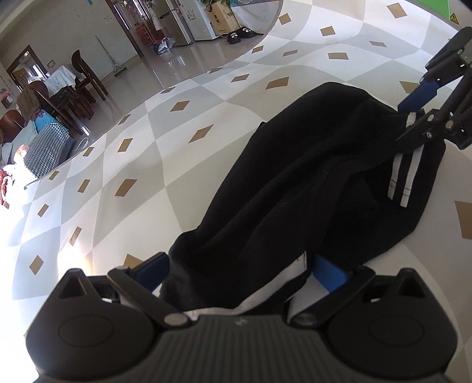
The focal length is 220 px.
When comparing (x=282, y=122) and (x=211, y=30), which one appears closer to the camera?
(x=282, y=122)

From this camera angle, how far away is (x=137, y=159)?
42.8 centimetres

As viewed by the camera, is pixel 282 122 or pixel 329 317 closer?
pixel 329 317

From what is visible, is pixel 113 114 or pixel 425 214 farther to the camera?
pixel 113 114

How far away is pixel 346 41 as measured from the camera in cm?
41.3

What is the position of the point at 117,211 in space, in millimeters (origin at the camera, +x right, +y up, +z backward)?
(-202, -15, -323)

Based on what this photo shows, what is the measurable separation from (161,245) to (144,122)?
407mm

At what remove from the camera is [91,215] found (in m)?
0.377

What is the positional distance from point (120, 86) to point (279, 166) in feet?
10.325

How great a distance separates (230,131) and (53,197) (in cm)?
58.3

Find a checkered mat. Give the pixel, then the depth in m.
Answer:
(132, 153), 0.450 m

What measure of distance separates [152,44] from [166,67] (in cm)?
227.4

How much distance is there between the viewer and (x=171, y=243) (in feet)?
0.798

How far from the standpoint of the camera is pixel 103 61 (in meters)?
3.040

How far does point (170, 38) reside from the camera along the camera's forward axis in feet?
8.270

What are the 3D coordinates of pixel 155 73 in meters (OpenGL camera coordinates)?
(-0.939, 1.427, -1.990)

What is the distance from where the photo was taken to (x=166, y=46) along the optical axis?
8.643 feet

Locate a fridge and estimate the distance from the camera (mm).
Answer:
[176,21], 1936 mm

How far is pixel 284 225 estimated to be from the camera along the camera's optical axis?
146 millimetres
